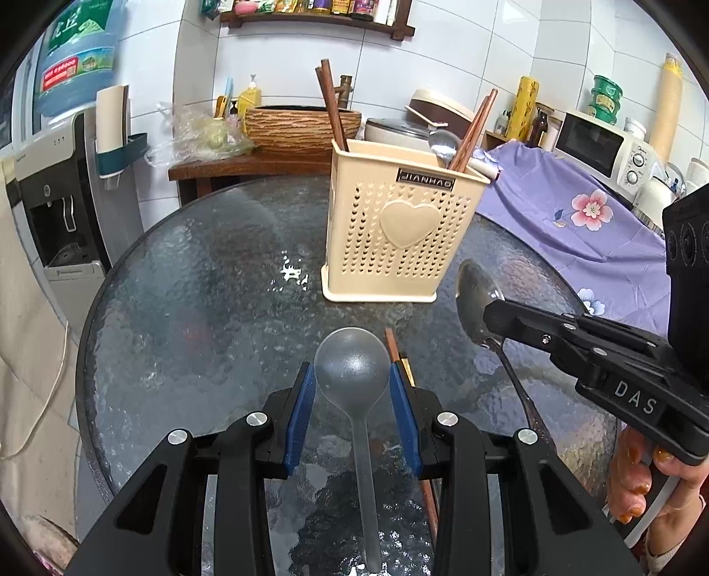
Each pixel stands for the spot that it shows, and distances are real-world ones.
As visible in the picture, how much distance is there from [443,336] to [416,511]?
0.179 meters

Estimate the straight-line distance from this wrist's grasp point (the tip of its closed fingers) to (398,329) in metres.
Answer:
0.150

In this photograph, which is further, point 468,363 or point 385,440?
point 468,363

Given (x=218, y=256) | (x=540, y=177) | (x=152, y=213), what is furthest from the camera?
(x=540, y=177)

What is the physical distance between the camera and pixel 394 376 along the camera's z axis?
107mm

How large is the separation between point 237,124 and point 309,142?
0.336 meters

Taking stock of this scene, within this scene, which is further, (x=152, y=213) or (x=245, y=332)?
(x=152, y=213)

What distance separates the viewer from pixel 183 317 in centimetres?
23.8

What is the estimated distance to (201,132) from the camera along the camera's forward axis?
1.960ft

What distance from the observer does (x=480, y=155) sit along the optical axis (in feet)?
2.409

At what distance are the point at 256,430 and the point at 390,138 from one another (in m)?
0.822

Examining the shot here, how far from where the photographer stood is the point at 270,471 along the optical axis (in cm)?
6.3

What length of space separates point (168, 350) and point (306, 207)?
0.337 metres

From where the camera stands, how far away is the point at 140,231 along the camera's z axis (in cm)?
71.1

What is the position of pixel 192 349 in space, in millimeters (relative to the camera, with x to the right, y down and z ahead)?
(-148, 47, 215)

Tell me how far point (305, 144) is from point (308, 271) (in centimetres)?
54.7

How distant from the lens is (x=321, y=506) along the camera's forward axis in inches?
5.57

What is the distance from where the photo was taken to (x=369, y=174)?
19.7 cm

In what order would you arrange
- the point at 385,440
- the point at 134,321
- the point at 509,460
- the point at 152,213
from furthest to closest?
the point at 152,213
the point at 134,321
the point at 385,440
the point at 509,460

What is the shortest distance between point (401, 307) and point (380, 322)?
37 millimetres

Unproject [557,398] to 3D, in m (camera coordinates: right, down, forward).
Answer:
(0.229, 0.113, 0.227)

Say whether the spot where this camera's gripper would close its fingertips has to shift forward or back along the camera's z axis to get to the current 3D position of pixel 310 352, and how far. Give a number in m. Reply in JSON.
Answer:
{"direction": "forward", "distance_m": 0.106}

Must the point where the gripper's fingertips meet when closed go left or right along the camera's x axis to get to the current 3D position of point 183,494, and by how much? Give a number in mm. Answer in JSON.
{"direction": "left", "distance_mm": 43}

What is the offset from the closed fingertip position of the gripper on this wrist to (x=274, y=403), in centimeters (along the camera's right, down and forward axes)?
(-2.8, 0.3, -4.2)

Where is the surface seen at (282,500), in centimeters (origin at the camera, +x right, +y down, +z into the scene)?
(-4.8, 13.5, 14.0)

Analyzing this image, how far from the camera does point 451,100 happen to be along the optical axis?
820 millimetres
